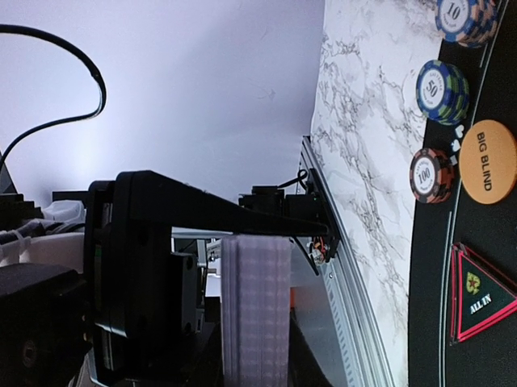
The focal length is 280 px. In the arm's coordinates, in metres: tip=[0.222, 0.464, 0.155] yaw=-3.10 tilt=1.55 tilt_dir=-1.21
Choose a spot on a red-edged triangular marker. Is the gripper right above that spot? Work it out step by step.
Red-edged triangular marker: pixel (483, 300)
Going straight down, the gripper lands at: (508, 293)
Error right in the image ≈ -0.016 m
Error up in the image ≈ 0.006 m, after correcting for the viewing angle (in raw pixels, the point is below the landing spot)
Image right, in the arm's axes = (cos(yaw), sin(yaw)) = (cos(-3.10), sin(-3.10)) = (-0.999, -0.042)
Image up, in the arm's axes = (-sin(yaw), cos(yaw)) = (0.042, -0.999)
Move = error right × image right + error up × image up = -0.016 × (-0.999, -0.042) + 0.006 × (0.042, -0.999) = (0.016, -0.005) m
Goal = tip + move = (0.222, 0.464) + (0.016, -0.005) = (0.238, 0.459) m
Length of the move = √(0.016² + (-0.005)²) = 0.017 m
Lined up (within 0.02 m)? 0.017 < 0.02, so yes
